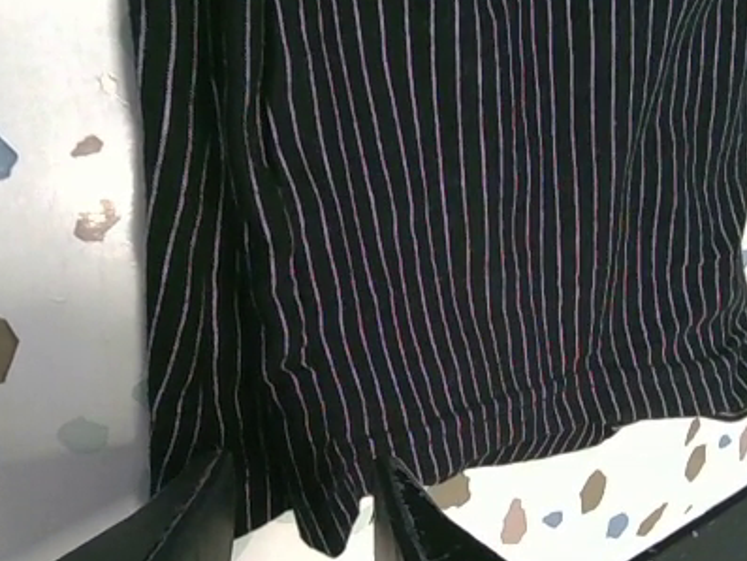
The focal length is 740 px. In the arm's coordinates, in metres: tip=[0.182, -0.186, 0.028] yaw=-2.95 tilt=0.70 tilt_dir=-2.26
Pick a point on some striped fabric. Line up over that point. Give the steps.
Striped fabric: at (450, 115)
Going straight down, the gripper lands at: (275, 443)
Gap right in the image: about 0.043 m
Gap up in the image: about 0.065 m
Image right, in the arm's axes = (cos(yaw), sin(yaw)) = (cos(-2.95), sin(-2.95)) = (-0.982, -0.190)
Image up, in the arm's axes = (-sin(yaw), cos(yaw)) = (0.190, -0.982)
Move = gap right * image right + gap up * image up = 0.043 * (-0.982, -0.190) + 0.065 * (0.190, -0.982) = (-0.030, -0.072) m
New position = tip + move = (0.182, -0.186) + (-0.030, -0.072) = (0.152, -0.258) m
Distance to move = sqrt((-0.030)^2 + (-0.072)^2) = 0.078 m
Already lined up (within 0.02 m)? 0.078 >= 0.02, so no
